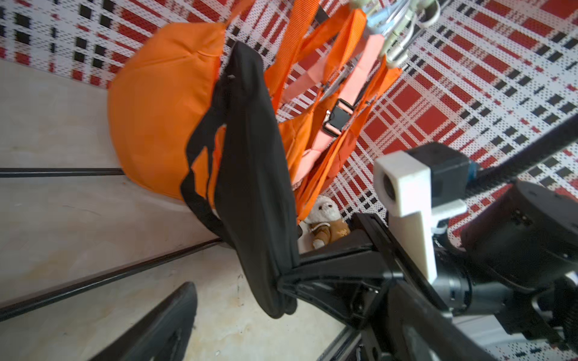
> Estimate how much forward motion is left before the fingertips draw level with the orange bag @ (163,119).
6.4 in
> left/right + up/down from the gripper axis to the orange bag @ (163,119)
Left by 5.6 in; up by 1.7 in
